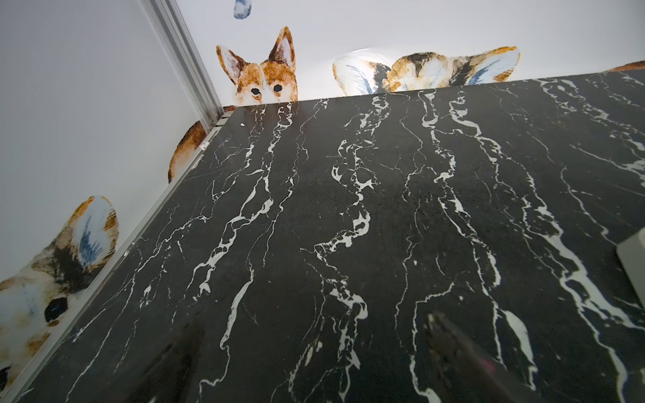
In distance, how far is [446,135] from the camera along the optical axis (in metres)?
0.28

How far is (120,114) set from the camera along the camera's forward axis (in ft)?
0.99

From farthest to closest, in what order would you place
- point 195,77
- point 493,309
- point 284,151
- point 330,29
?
point 195,77
point 330,29
point 284,151
point 493,309

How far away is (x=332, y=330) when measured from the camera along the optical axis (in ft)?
0.52

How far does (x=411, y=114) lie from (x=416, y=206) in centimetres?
16.5

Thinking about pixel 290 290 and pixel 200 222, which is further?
pixel 200 222

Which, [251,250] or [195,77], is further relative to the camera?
[195,77]

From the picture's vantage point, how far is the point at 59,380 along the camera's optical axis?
0.548ft

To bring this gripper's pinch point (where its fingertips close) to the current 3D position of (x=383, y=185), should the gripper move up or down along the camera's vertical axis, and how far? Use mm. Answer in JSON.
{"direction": "up", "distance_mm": 62}

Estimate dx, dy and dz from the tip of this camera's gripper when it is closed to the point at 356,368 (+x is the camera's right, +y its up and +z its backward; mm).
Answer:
(26, -51, -48)

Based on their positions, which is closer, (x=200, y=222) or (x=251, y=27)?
(x=200, y=222)

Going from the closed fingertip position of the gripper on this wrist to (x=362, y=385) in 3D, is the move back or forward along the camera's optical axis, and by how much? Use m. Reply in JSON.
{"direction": "forward", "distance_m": 0.041}

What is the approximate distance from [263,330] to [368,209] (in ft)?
0.44

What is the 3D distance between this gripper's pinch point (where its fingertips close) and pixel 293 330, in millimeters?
80

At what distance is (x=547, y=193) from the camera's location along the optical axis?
7.98 inches

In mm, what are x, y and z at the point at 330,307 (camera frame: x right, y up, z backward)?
(11, -78, -169)

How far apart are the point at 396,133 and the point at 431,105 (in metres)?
0.08

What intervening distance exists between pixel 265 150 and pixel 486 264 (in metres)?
0.28

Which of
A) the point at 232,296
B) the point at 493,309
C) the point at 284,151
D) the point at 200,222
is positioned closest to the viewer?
the point at 493,309

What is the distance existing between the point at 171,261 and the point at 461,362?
0.789 ft

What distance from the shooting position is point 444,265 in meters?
0.18

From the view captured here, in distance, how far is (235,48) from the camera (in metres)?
0.41

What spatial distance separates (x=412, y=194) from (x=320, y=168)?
0.11 metres

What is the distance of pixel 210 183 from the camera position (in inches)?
11.55

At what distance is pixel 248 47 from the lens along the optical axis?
0.40 m

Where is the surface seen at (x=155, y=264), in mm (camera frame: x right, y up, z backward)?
(-158, -62, -223)

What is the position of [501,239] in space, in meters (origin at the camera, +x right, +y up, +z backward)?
(0.150, -0.032, -0.183)
